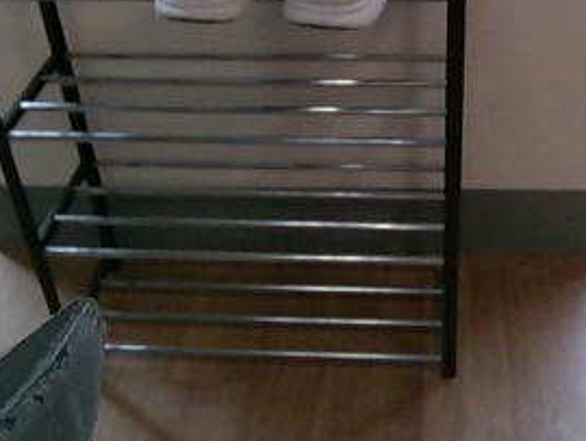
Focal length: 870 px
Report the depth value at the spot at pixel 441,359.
roughly 103.7 cm
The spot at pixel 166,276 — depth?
roughly 120.6 cm
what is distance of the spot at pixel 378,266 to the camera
roughly 119.2 cm
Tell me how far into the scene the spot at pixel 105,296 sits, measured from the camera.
roughly 118.9 cm
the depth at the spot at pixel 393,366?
roughly 104.8 cm
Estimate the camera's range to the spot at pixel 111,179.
roughly 117.5 cm
